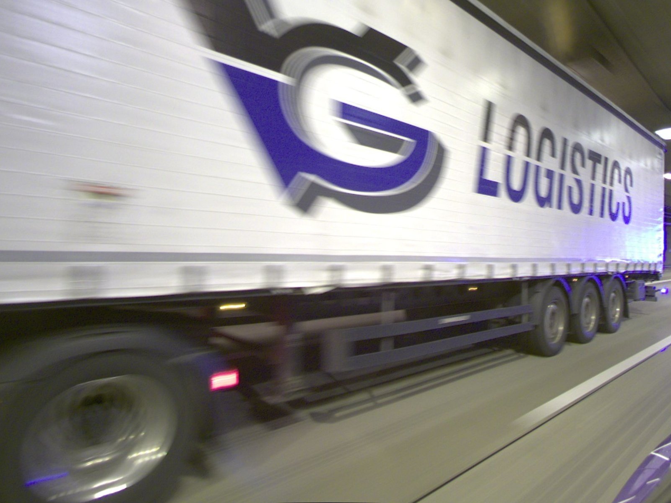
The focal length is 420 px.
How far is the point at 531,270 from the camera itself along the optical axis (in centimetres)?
520

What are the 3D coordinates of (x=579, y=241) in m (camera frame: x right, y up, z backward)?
(3.59, 0.14, -6.18)

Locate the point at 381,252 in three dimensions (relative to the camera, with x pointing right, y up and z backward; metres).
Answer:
(0.36, 0.00, -3.31)

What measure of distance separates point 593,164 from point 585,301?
200cm

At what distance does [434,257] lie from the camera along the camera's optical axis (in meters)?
3.80

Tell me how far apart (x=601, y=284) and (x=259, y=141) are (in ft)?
22.2

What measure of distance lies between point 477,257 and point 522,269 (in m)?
1.06

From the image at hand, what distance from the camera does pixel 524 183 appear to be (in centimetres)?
508

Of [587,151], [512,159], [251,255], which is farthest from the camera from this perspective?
[587,151]

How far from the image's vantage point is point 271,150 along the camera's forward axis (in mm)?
2749

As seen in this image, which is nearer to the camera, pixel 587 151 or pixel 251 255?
pixel 251 255

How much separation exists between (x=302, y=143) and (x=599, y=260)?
593 centimetres

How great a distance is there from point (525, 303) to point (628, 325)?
12.3 feet

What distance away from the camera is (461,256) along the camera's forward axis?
4.13m

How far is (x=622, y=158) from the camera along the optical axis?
24.1 feet

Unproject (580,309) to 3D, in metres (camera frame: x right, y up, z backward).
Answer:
(3.75, -0.86, -6.46)

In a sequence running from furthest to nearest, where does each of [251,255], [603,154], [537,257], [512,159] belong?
[603,154]
[537,257]
[512,159]
[251,255]

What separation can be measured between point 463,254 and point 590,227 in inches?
139

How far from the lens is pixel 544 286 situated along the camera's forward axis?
575 centimetres

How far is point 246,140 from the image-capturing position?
8.68ft

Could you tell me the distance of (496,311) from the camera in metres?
6.68

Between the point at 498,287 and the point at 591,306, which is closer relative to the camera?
the point at 498,287

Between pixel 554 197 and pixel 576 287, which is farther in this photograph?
pixel 576 287
